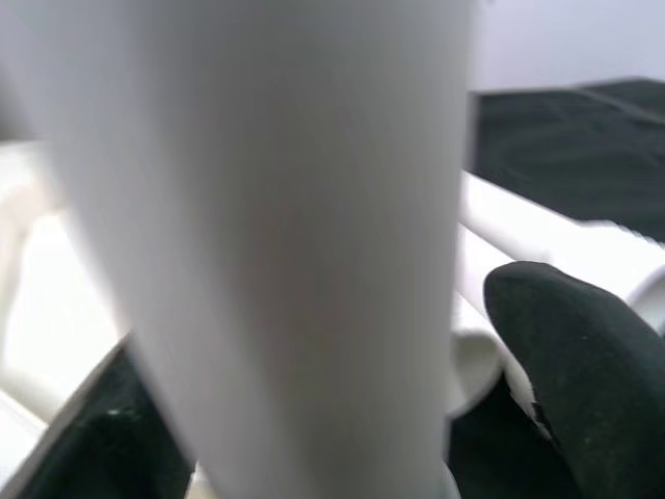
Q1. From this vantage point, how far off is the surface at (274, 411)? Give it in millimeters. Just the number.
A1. 62

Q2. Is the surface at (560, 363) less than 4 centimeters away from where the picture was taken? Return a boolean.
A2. false

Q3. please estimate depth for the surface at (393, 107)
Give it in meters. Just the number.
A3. 0.076

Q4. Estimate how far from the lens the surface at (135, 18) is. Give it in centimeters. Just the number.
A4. 7.3

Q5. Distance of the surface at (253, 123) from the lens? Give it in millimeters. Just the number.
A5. 56

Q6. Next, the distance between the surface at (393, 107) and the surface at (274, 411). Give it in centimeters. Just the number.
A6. 5.5

